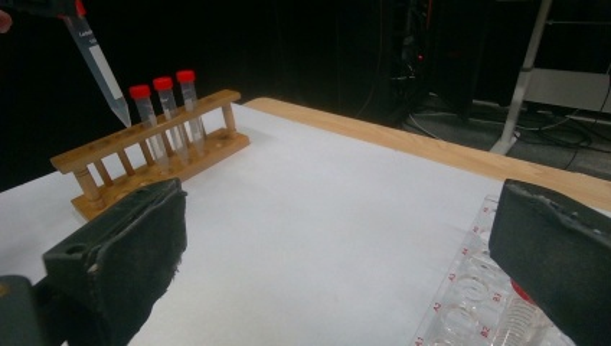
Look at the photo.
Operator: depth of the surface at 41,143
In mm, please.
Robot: about 896 mm
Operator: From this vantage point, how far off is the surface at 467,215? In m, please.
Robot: about 0.324 m
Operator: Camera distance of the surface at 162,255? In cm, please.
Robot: about 7.5 cm
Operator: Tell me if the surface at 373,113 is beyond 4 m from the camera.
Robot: no
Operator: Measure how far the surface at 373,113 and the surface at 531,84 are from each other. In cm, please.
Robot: about 70.9 cm
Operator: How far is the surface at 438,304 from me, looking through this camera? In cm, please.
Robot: about 17.2 cm
